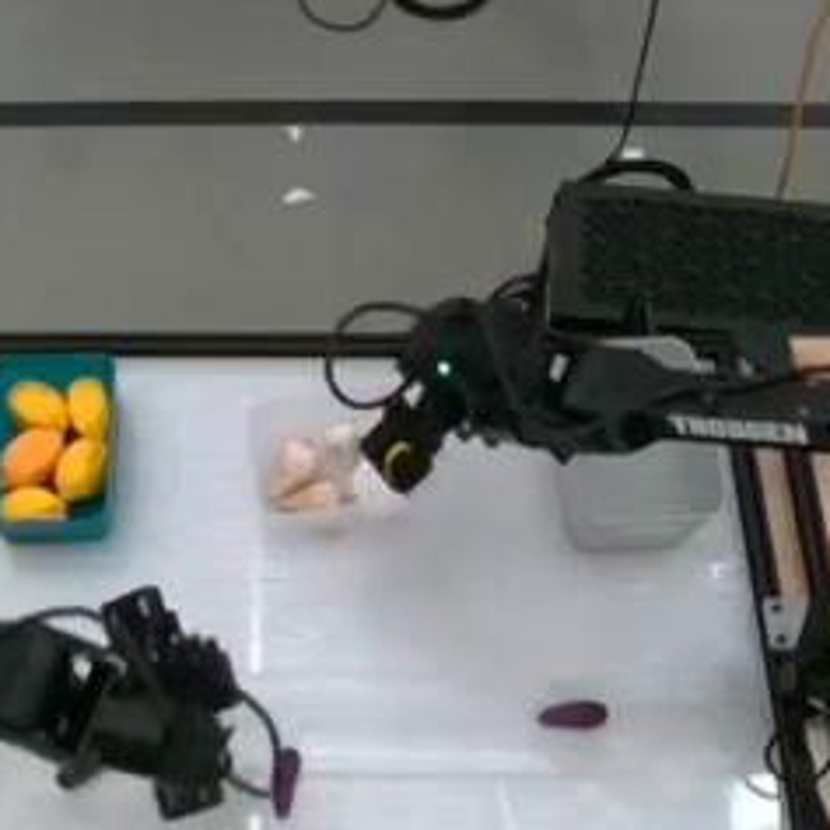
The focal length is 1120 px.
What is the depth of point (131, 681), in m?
0.829
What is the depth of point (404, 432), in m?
0.929
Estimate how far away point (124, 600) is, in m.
0.890
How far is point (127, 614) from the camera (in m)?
0.888
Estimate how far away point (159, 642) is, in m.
0.903
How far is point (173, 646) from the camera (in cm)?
82.9
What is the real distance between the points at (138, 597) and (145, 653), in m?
0.046
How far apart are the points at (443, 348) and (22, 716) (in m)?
0.389
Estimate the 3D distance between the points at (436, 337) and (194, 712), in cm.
32.3
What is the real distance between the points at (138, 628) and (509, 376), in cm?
34.7
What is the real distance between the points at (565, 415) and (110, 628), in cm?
39.2
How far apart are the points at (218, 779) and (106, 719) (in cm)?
15.4
